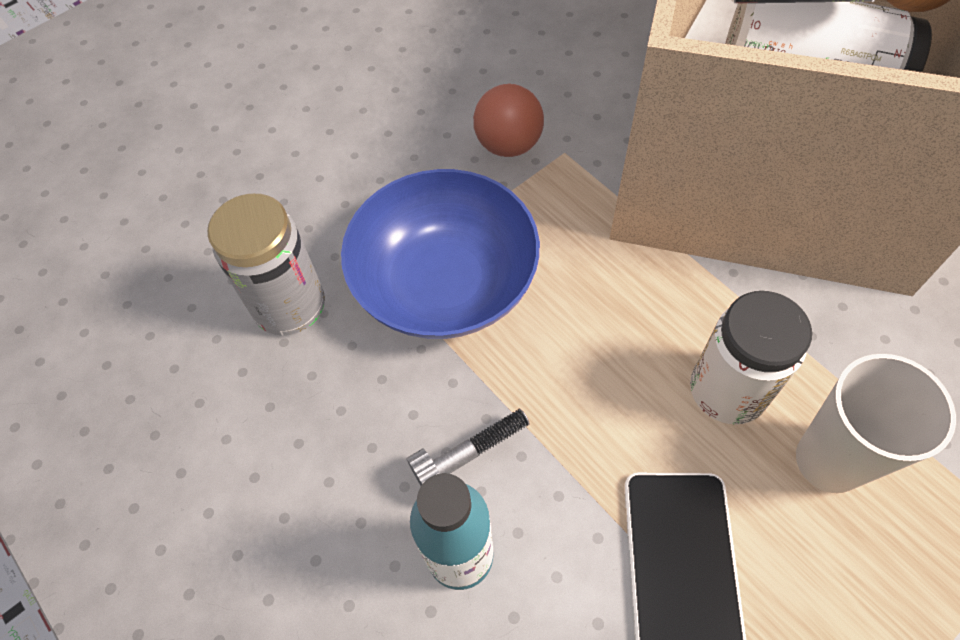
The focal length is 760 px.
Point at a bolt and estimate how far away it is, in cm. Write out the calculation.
Position in the image: (466, 448)
Endpoints: (412, 471), (529, 422)
Size in the image = √((529 − 412)² + (471 − 422)²) = 127 px
Real size ≈ 9.8 cm
Depth = focal length × real size / size in the image = 760 × 9.8 / 127 = 58.6 cm
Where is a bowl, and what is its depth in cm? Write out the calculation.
Position in the image: (440, 253)
Endpoints: (341, 254), (539, 254)
Size in the image = 539 − 341 = 198 px
Real size ≈ 16.6 cm
Depth = focal length × real size / size in the image = 760 × 16.6 / 198 = 63.7 cm
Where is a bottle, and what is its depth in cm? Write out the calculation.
Position in the image: (452, 531)
Endpoints: (418, 548), (488, 513)
Size in the image = √((488 − 418)² + (548 − 513)²) = 78 px
Real size ≈ 4.6 cm
Depth = focal length × real size / size in the image = 760 × 4.6 / 78 = 44.8 cm
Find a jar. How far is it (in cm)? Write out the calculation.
Position in the image: (750, 356)
Endpoints: (714, 329), (784, 385)
Size in the image = √((784 − 714)² + (385 − 329)²) = 90 px
Real size ≈ 6.0 cm
Depth = focal length × real size / size in the image = 760 × 6.0 / 90 = 50.7 cm
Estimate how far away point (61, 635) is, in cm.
54.0
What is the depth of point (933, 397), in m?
0.493
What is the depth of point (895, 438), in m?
0.534
